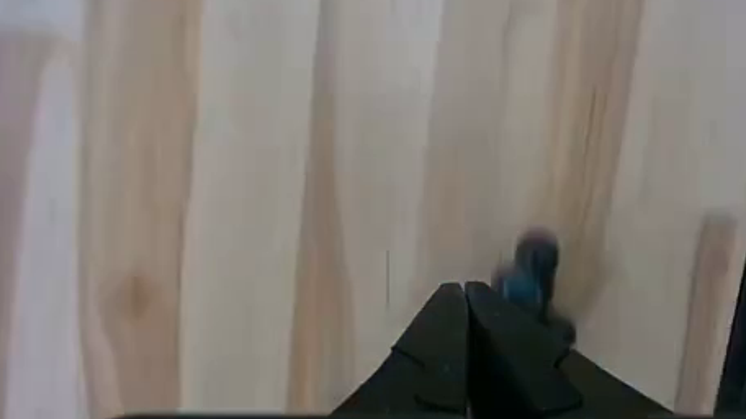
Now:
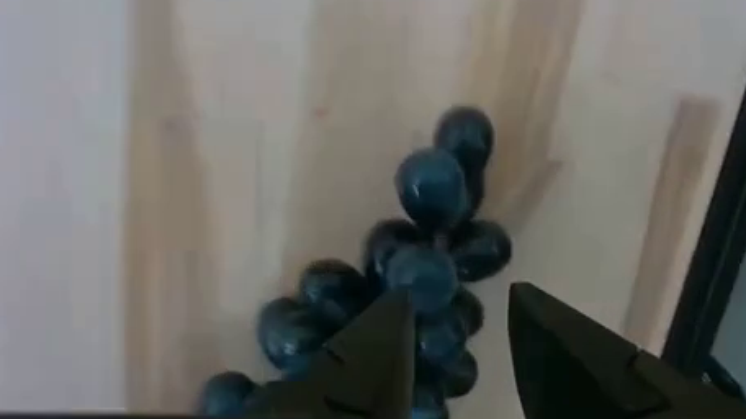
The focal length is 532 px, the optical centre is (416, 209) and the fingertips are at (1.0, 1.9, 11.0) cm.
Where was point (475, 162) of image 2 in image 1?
[545, 269]
